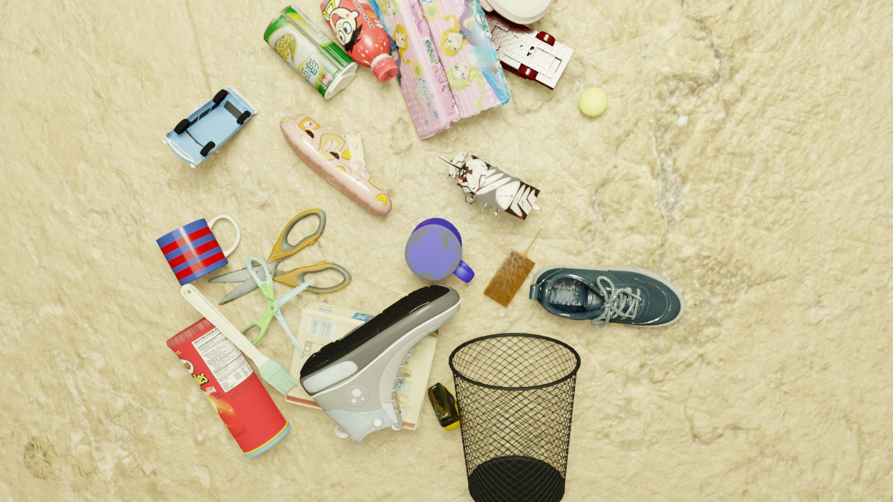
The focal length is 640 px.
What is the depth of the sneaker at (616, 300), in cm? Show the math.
Edges: (528, 296), (682, 296)
True size across the line of sight ≈ 22.3 cm
Size in the image = 682 - 528 = 154 px
Distance = focal length · true size / size in the image = 640 · 22.3 / 154 = 92.7 cm
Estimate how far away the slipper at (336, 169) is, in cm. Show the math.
Edges: (281, 121), (391, 207)
True size across the line of sight ≈ 20.1 cm
Size in the image = √((391 - 281)² + (207 - 121)²) = 140 px
Distance = focal length · true size / size in the image = 640 · 20.1 / 140 = 91.9 cm
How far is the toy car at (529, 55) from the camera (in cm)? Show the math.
Edges: (485, 17), (573, 52)
True size across the line of sight ≈ 13.1 cm
Size in the image = √((573 - 485)² + (52 - 17)²) = 95 px
Distance = focal length · true size / size in the image = 640 · 13.1 / 95 = 88.3 cm
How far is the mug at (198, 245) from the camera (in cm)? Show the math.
Edges: (168, 263), (239, 228)
True size across the line of sight ≈ 11.8 cm
Size in the image = √((239 - 168)² + (263 - 228)²) = 79 px
Distance = focal length · true size / size in the image = 640 · 11.8 / 79 = 95.6 cm
